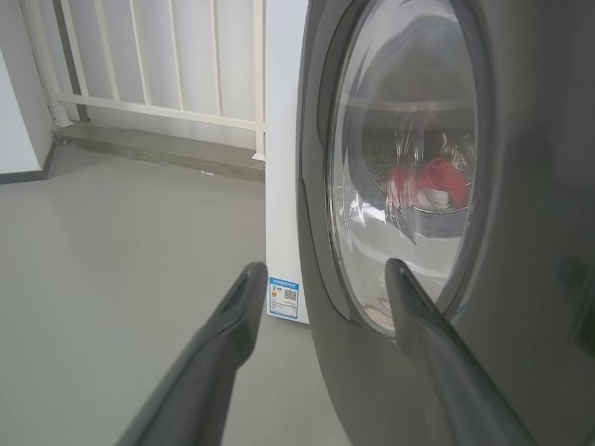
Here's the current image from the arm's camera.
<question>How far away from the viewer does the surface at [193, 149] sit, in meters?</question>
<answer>1.319 meters</answer>
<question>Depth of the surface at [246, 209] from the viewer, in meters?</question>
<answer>1.177 meters</answer>
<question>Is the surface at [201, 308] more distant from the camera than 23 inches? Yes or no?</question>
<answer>yes</answer>
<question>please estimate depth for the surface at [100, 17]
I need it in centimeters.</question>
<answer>115.6 centimeters</answer>
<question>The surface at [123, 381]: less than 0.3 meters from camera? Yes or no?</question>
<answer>no</answer>
